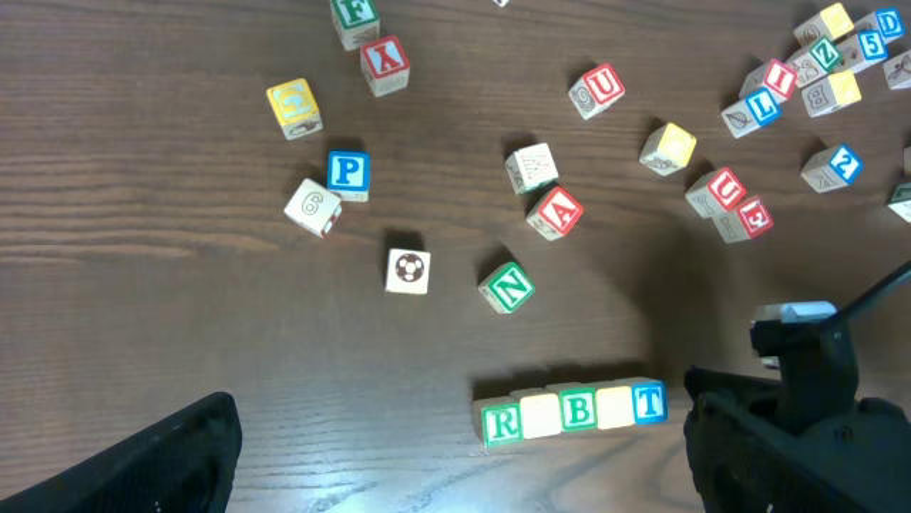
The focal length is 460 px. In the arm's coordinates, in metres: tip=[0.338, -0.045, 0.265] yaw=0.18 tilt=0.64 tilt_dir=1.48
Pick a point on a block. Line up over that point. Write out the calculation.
Block: pixel (292, 101)
Spot straight below the gripper: (386, 354)
Error right in the image ≈ -0.078 m
Error up in the image ≈ 0.183 m
Image right, in the arm's axes = (cos(yaw), sin(yaw)) = (cos(0.18), sin(0.18)) = (0.984, 0.179)
Image up, in the arm's axes = (-sin(yaw), cos(yaw)) = (-0.179, 0.984)
Move = error right · image right + error up · image up = -0.078 · (0.984, 0.179) + 0.183 · (-0.179, 0.984) = (-0.110, 0.166) m
New position = tip + move = (0.338, -0.045) + (-0.110, 0.166) = (0.228, 0.121) m
Length of the move = √((-0.110)² + 0.166²) = 0.199 m
Lined up before the move (within 0.02 m)? 0.199 ≥ 0.02, so no
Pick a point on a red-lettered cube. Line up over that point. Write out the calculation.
Red-lettered cube: pixel (558, 211)
Spot straight below the gripper: (386, 354)
Error right in the image ≈ 0.128 m
Error up in the image ≈ 0.113 m
Image right, in the arm's axes = (cos(yaw), sin(yaw)) = (cos(0.18), sin(0.18)) = (0.984, 0.179)
Image up, in the arm's axes = (-sin(yaw), cos(yaw)) = (-0.179, 0.984)
Move = error right · image right + error up · image up = 0.128 · (0.984, 0.179) + 0.113 · (-0.179, 0.984) = (0.106, 0.134) m
New position = tip + move = (0.338, -0.045) + (0.106, 0.134) = (0.444, 0.089) m
Length of the move = √(0.106² + 0.134²) = 0.171 m
Lined up before the move (within 0.02 m)? 0.171 ≥ 0.02, so no
